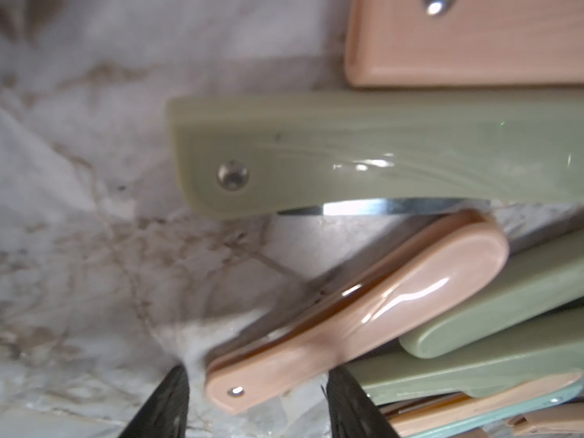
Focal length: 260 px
**what is distance of the spot at pixel (227, 281) to the camera
Report lengths in centimetres. Just the number.**
7.1

**Could you estimate how far the spot at pixel (83, 404) is from the camera (centimetres)? Just the number.**
8.6

**the camera and the spot at pixel (513, 223) less than 20 centimetres apart?**
yes

**Tell me which of the spot at pixel (77, 266) and the spot at pixel (247, 379) is more distant from the lens.**
spot at pixel (247, 379)

**I want to know how far the spot at pixel (265, 384) is from the camera. Report lengths in centimetres. Just the number.**
8.7

**What's the camera depth reading for the spot at pixel (565, 221) (centimetres)? Just the number.**
8.9

